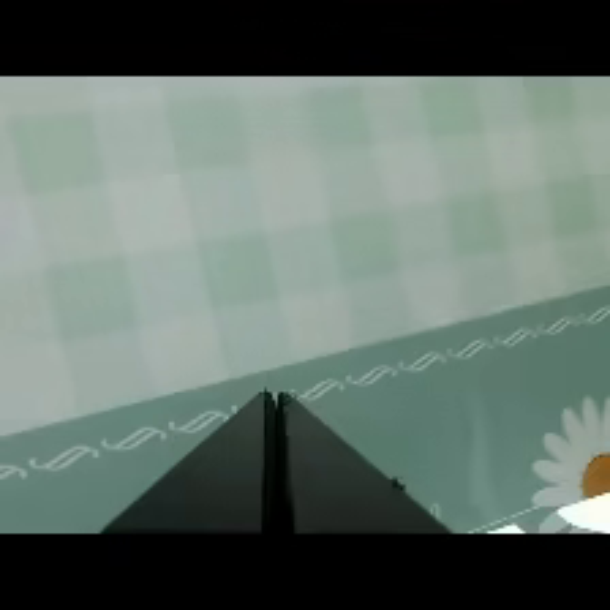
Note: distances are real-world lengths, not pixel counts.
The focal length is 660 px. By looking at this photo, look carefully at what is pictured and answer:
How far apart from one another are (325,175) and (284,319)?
0.088 meters

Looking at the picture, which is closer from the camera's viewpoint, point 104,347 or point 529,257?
point 104,347

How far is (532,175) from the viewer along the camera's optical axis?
434 mm

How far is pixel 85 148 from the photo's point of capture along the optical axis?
334mm

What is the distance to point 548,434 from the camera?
0.431 meters

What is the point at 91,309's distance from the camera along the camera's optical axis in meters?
0.331

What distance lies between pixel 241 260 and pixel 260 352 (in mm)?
52

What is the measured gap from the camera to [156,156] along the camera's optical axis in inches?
13.63

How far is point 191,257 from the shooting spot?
0.350 metres

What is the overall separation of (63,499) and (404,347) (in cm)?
20.8

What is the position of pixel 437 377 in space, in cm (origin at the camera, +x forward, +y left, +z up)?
(40.2, -9.4, -3.8)

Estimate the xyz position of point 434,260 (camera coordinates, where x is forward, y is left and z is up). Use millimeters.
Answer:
(404, -93, 34)

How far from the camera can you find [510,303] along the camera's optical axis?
16.68 inches

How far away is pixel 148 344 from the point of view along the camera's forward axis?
34.1 centimetres

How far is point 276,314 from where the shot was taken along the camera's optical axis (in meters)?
0.366

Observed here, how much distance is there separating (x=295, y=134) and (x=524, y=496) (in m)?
0.271

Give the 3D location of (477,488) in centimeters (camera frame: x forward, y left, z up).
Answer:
(41.1, -12.2, -10.9)

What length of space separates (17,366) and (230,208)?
0.448ft

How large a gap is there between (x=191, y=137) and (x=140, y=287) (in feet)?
0.284

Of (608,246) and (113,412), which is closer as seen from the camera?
(113,412)

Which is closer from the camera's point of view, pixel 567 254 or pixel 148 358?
pixel 148 358
